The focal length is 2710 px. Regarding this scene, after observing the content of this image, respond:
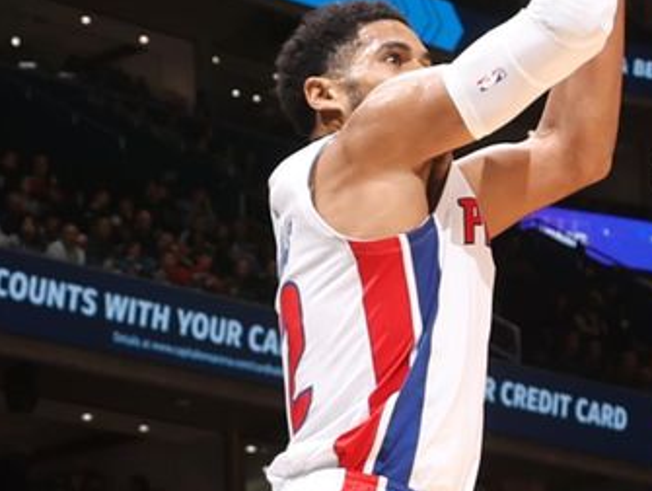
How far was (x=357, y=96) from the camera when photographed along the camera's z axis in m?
4.71

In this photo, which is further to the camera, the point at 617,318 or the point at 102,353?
the point at 617,318

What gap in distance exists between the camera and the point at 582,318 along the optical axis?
33023 millimetres

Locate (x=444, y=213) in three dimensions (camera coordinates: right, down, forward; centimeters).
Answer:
(20, -6, 464)

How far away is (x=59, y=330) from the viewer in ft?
86.9

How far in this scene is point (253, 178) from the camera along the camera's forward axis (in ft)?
102

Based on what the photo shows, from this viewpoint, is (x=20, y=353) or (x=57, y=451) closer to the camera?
(x=20, y=353)

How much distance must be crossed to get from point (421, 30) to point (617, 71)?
27.6m

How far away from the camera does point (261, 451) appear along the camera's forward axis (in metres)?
33.5

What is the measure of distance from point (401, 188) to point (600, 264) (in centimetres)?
3107

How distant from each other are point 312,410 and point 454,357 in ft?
0.84

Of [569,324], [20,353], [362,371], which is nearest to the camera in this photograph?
[362,371]

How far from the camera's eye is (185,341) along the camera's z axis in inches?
1078

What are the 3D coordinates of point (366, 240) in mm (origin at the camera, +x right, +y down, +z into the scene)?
(69, -8, 4556)

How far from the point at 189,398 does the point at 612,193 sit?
11115 mm

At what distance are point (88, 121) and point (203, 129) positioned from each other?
5.64 feet

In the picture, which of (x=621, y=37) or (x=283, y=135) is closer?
(x=621, y=37)

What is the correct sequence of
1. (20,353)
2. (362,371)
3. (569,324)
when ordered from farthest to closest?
(569,324)
(20,353)
(362,371)

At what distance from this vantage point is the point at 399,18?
481 cm

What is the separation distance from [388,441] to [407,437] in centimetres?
3

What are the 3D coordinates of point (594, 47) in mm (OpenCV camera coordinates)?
(434, -319, 4372)

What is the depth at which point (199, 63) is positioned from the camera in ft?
116

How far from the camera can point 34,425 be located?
3246cm
